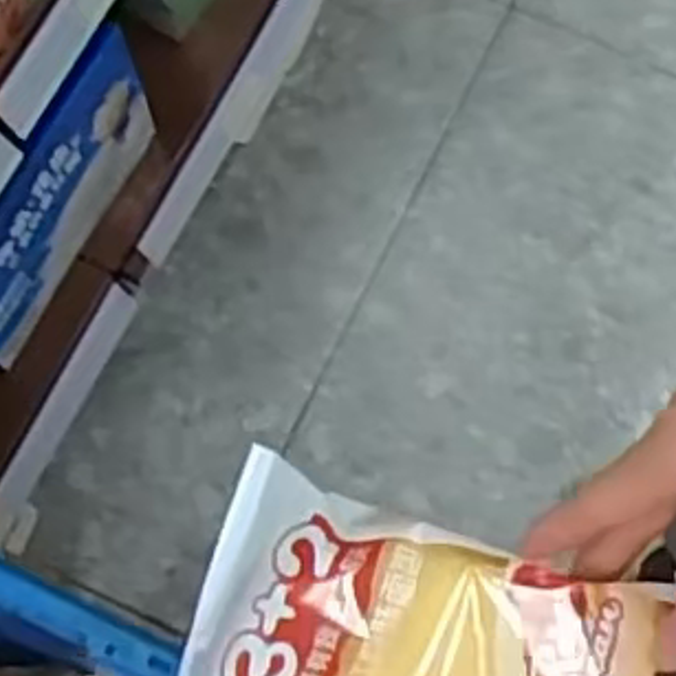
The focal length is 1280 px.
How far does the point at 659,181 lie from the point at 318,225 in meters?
0.378

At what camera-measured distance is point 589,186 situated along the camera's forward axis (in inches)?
54.62

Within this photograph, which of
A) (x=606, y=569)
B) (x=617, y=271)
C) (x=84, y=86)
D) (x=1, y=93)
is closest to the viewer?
(x=606, y=569)

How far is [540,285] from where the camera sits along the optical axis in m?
1.354

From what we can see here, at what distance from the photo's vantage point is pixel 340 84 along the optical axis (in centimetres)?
141.9

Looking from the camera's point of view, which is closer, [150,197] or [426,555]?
[426,555]

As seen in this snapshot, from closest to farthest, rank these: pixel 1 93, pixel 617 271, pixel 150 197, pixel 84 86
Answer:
pixel 1 93 → pixel 84 86 → pixel 150 197 → pixel 617 271

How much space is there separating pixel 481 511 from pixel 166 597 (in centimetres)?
31.9

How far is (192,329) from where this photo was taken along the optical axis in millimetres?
1352

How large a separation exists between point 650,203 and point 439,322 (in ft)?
0.891

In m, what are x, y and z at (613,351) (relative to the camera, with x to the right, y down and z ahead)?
(0.287, 0.014, 1.323)

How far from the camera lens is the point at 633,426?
1267 mm

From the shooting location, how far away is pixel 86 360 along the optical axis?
1.243 m

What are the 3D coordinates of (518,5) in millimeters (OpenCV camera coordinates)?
(206, -380, 1440)

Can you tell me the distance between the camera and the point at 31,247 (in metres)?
1.111

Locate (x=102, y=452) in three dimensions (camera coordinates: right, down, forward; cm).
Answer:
(-23.3, 11.3, 131.0)

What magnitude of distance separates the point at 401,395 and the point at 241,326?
183 millimetres

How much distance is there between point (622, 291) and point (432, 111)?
0.288 metres

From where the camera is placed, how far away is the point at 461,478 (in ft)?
4.216

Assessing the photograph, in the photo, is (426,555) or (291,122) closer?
(426,555)

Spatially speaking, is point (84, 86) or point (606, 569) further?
point (84, 86)

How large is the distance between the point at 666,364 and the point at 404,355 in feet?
0.891

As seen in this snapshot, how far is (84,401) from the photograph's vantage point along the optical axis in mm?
1263
